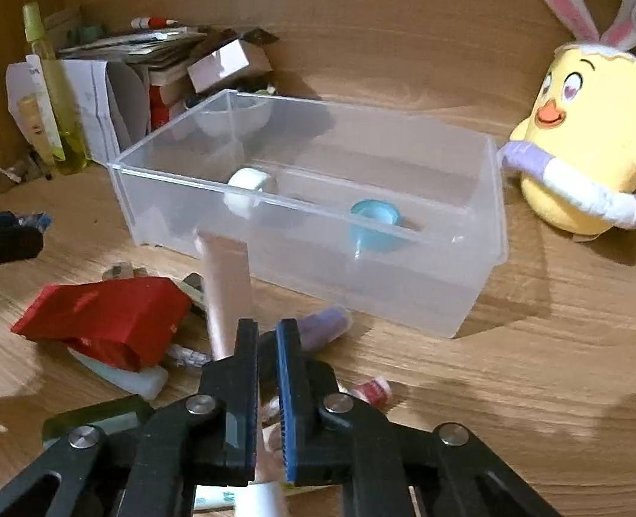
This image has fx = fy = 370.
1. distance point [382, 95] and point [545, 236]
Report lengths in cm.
24.0 centimeters.
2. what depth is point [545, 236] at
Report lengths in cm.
30.0 centimeters.
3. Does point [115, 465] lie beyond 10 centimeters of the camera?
No.
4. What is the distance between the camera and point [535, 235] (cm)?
30.2 centimeters.
